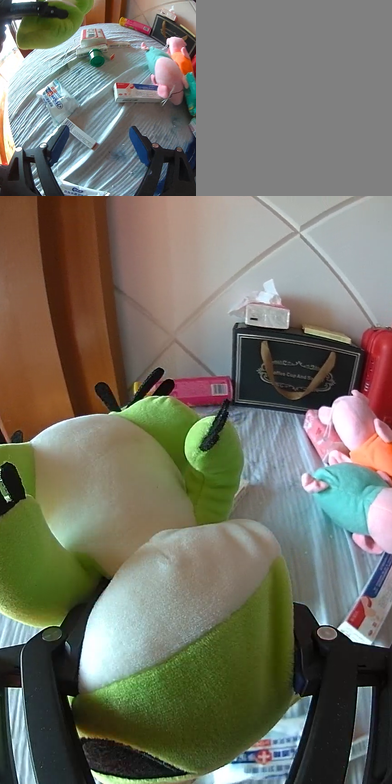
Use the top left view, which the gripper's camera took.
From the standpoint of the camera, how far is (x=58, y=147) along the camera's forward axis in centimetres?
7.3

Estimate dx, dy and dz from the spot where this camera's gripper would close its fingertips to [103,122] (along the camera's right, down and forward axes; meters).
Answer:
(0.009, 0.009, 0.059)

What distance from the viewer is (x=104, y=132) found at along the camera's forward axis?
0.579 ft

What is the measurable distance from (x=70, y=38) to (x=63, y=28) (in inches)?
12.99

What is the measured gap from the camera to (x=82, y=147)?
163 mm

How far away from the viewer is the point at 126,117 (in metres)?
0.193

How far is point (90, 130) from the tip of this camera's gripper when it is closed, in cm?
5.9

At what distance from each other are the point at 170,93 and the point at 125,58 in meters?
0.191

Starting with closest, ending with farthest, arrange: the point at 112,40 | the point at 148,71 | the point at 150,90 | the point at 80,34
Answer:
the point at 150,90 → the point at 148,71 → the point at 112,40 → the point at 80,34

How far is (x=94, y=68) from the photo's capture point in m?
0.261

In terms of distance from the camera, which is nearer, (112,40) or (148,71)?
(148,71)

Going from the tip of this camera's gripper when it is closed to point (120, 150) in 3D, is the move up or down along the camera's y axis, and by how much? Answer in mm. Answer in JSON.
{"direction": "down", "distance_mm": 60}

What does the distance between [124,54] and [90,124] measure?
264 millimetres

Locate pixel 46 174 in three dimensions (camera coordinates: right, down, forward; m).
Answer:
(-0.033, 0.048, 0.037)

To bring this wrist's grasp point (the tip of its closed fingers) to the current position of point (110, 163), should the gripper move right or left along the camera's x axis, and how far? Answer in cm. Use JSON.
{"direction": "right", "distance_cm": 2.2}

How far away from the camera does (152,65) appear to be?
0.213m

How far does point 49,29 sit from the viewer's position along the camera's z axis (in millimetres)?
102

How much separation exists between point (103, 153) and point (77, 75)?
20.5cm

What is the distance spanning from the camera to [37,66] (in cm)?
28.1

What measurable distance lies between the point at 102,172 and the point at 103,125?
9.9 cm

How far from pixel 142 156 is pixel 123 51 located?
338 mm

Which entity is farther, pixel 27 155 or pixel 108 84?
pixel 108 84

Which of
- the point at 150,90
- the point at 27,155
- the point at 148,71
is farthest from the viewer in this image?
the point at 148,71

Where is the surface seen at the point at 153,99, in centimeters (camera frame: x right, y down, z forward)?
(13.4, 0.1, 19.4)

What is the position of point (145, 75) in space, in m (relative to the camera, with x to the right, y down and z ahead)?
(0.144, -0.071, 0.253)

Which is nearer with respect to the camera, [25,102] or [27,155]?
[27,155]

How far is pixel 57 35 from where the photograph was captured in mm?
117
